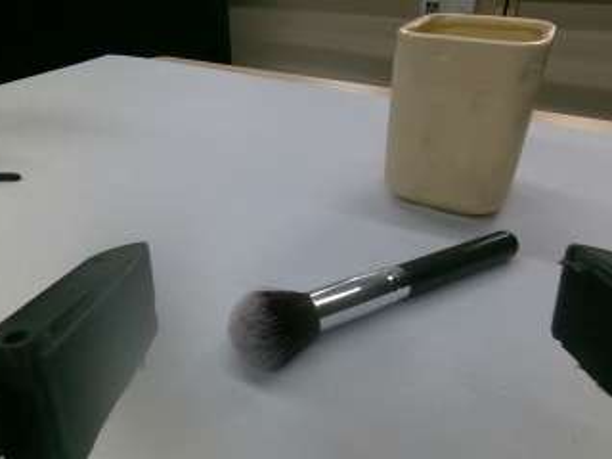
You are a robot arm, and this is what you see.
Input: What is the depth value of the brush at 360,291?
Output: 19.7 cm
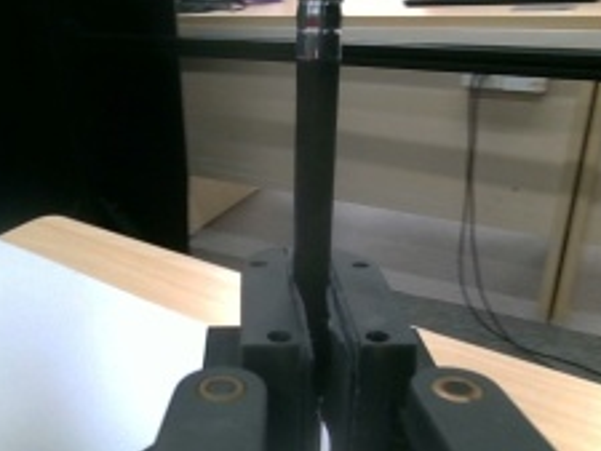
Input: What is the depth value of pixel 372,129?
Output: 147.5 cm
